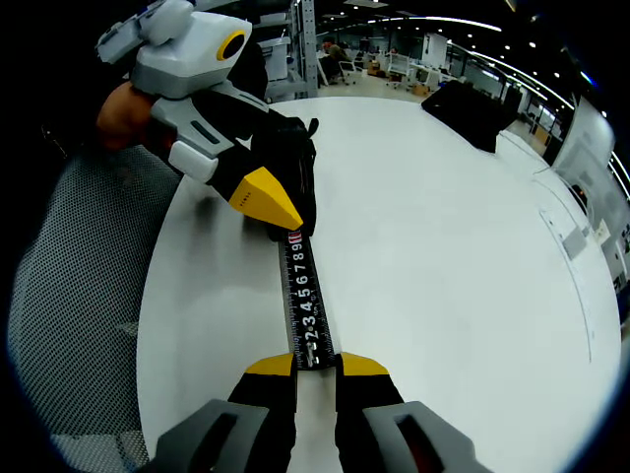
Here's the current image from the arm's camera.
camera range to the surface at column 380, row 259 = 0.166m.
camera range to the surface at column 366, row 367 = 0.086m.
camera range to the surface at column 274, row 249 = 0.179m.
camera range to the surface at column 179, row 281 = 0.165m.
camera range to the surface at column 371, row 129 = 0.313m.
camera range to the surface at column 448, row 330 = 0.127m.
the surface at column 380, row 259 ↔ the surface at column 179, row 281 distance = 0.183m.
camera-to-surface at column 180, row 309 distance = 0.149m.
